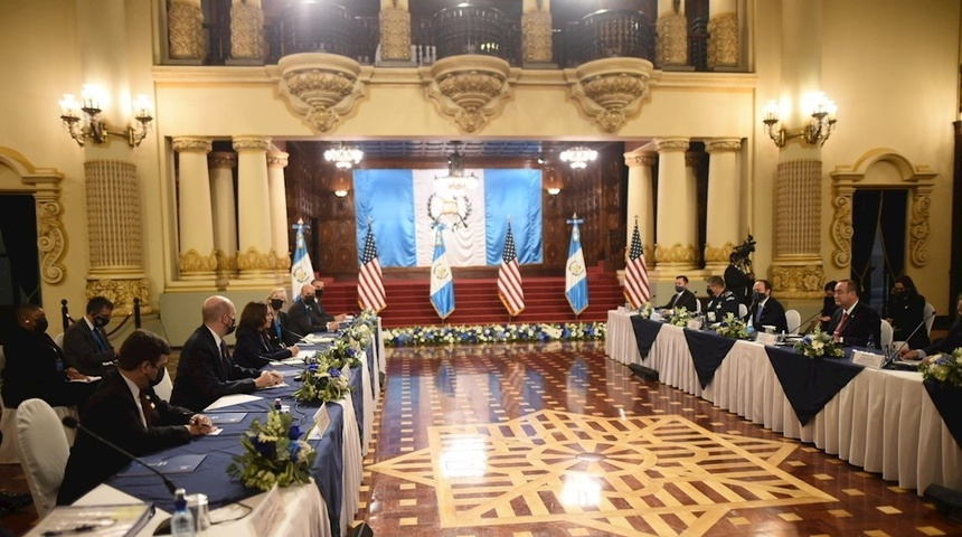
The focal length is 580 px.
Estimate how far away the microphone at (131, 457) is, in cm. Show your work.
Edges: (64, 418), (177, 490)
True size across the view ≈ 45.4 cm
Size in pixels = sqrt((177 - 64)^2 + (490 - 418)^2) = 134 px
Distance = focal length * true size / size in pixels = 580 * 45.4 / 134 = 196.5 cm
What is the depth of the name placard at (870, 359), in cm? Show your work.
Edges: (851, 357), (885, 362)
True size across the view ≈ 26.3 cm
Size in pixels = sqrt((885 - 851)^2 + (362 - 357)^2) = 34 px
Distance = focal length * true size / size in pixels = 580 * 26.3 / 34 = 448.6 cm
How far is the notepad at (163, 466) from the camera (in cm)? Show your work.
Edges: (127, 468), (202, 462)
True size across the view ≈ 31.9 cm
Size in pixels = sqrt((202 - 127)^2 + (468 - 462)^2) = 75 px
Distance = focal length * true size / size in pixels = 580 * 31.9 / 75 = 246.7 cm
